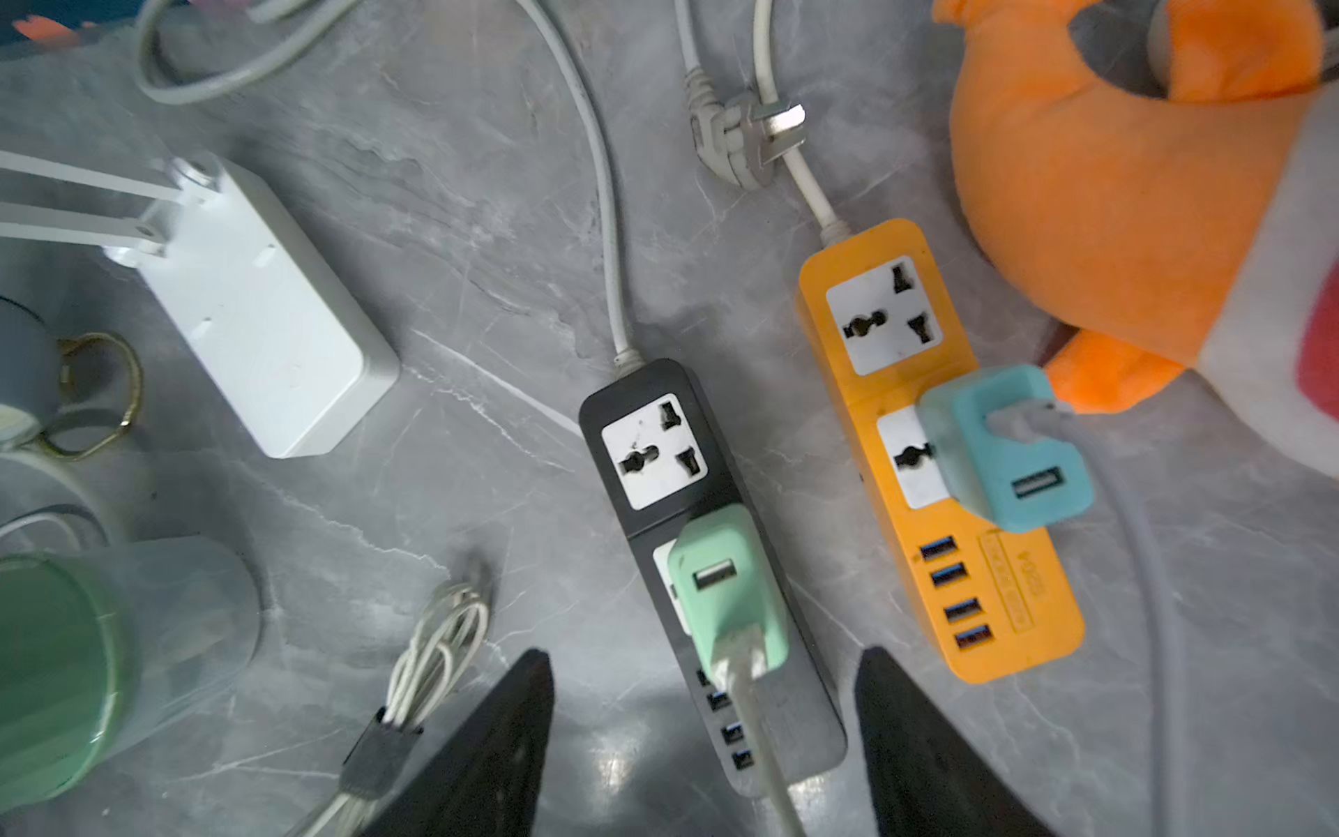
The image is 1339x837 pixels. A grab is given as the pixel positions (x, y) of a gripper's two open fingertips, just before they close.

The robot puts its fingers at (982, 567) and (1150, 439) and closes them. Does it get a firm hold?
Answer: Yes

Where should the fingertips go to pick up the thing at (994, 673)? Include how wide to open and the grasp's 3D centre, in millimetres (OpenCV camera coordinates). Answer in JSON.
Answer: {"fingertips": [[922, 691], [1170, 535]], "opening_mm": 83, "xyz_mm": [105, 58, 140]}

